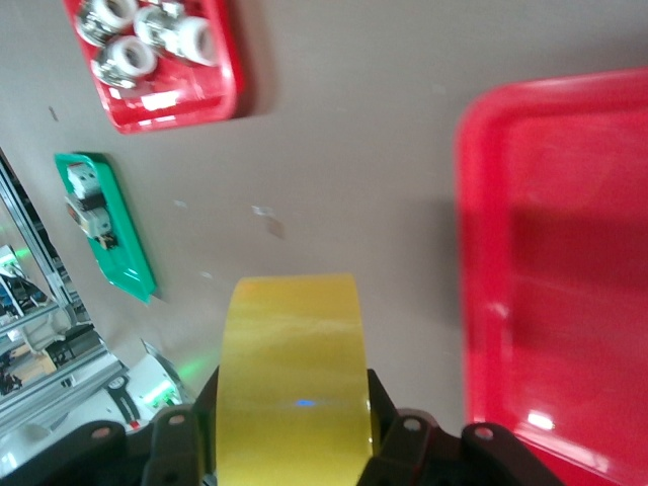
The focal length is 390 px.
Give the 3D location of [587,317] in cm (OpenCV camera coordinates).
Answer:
(18.0, 5.0, 26.8)

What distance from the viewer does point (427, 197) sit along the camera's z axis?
0.315 m

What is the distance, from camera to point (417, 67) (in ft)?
0.907

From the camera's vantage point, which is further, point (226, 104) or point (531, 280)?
point (226, 104)

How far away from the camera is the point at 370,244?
38.1cm

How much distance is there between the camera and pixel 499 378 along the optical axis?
333mm

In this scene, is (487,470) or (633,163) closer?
(487,470)

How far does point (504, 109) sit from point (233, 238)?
0.400 m

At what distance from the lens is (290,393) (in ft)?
0.407

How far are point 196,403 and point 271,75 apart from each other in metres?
0.325

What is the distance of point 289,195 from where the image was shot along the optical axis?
43.0 cm

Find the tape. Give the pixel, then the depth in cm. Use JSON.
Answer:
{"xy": [293, 390], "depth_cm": 12.5}

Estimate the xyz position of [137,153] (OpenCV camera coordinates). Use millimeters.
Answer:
(-313, -150, 643)

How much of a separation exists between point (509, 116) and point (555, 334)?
0.164 m

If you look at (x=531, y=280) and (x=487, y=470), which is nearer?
(x=487, y=470)

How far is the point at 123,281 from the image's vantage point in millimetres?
947

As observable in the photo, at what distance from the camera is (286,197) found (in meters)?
0.435

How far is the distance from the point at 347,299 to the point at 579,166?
181 millimetres

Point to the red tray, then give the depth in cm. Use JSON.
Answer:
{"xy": [566, 272], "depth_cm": 26.6}
